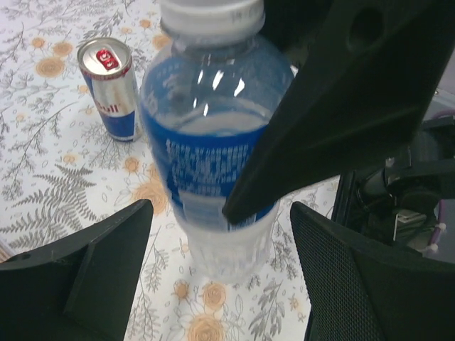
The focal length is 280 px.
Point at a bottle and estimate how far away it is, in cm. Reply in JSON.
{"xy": [214, 88], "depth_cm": 8.8}
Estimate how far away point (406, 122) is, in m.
0.10
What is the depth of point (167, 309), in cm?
31.1
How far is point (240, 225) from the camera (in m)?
0.13
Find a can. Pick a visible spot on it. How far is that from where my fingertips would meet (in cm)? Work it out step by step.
Where the fingertips would meet: at (219, 206), depth ~ 14.9 cm
Can: at (104, 58), depth ~ 27.5 cm
Forward = object depth - fingertip depth = 27.5 - 14.9 = 12.6 cm
Right of the fingertips ~ -11.5 cm
Down from the fingertips ~ -13.2 cm
Total distance = sqrt(forward**2 + right**2 + down**2) = sqrt(12.6**2 + (-11.5)**2 + (-13.2)**2) = 21.6 cm
